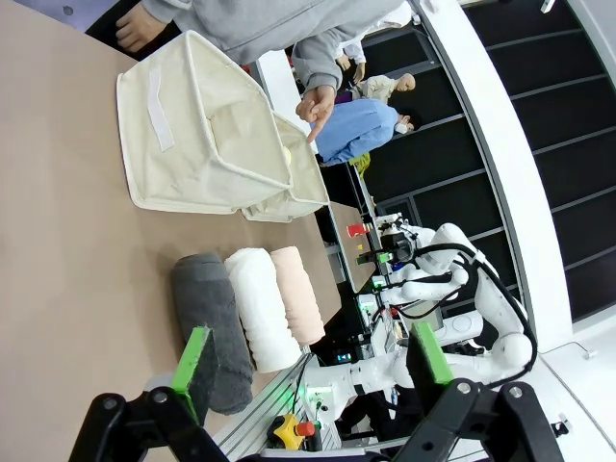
Along the camera's viewing axis, the spot at pixel (33,405) is 202mm out.
Along the camera's viewing axis, the spot at pixel (500,197) is 3998mm out.
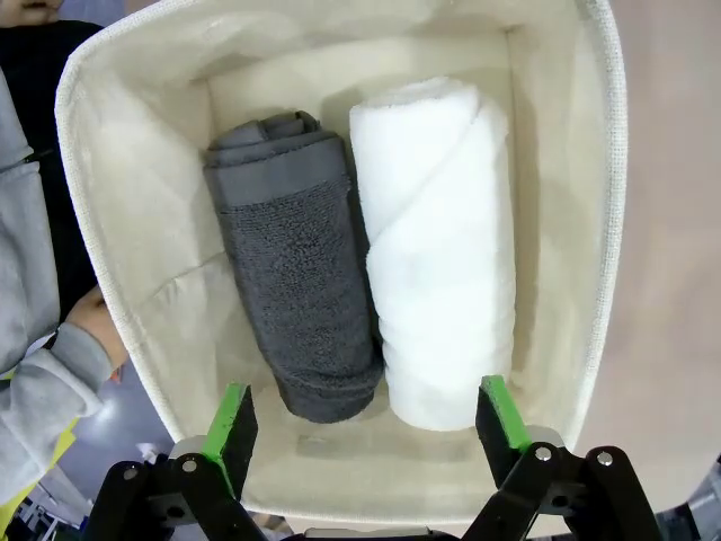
Along the camera's viewing axis, the grey sleeve at pixel (44,390) is 307mm out.
Along the camera's viewing axis, the white towel at pixel (439,247) is 204mm out.
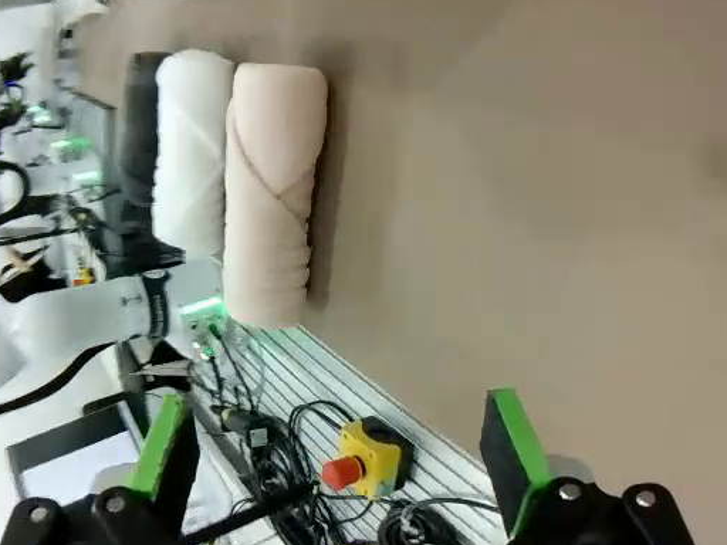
Along the camera's viewing axis, the peach towel at pixel (274,190) is 379mm out.
Along the camera's viewing axis, the spot at pixel (54,234) is 2354mm out.
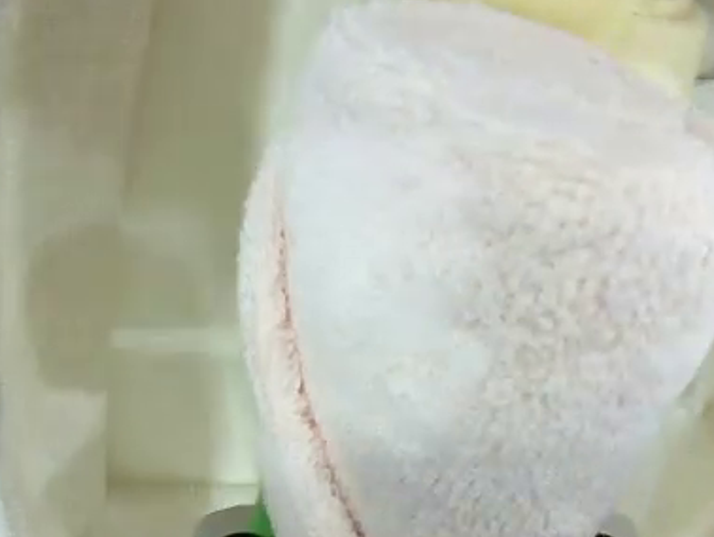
Along the camera's viewing axis, the spot at pixel (197,190) is 221mm out.
Along the camera's viewing axis, the spot at pixel (116,435) is 261mm out.
